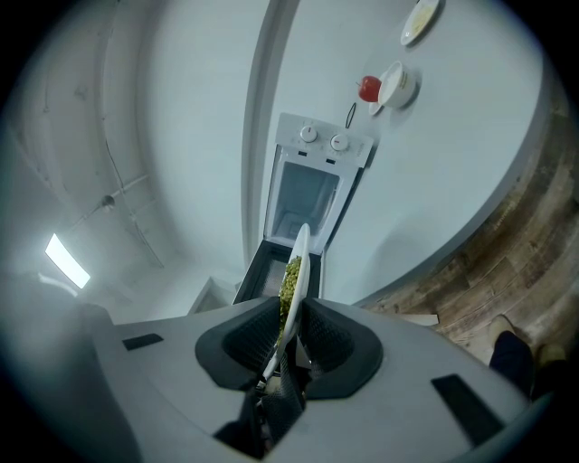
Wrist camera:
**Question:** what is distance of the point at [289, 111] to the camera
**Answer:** About 868 millimetres

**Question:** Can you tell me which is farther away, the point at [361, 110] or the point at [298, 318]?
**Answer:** The point at [361, 110]

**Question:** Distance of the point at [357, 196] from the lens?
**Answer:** About 361 millimetres

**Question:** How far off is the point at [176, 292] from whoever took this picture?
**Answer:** About 1795 millimetres

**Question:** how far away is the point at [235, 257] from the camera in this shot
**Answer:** About 1962 millimetres

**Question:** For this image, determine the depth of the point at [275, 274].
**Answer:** About 435 millimetres

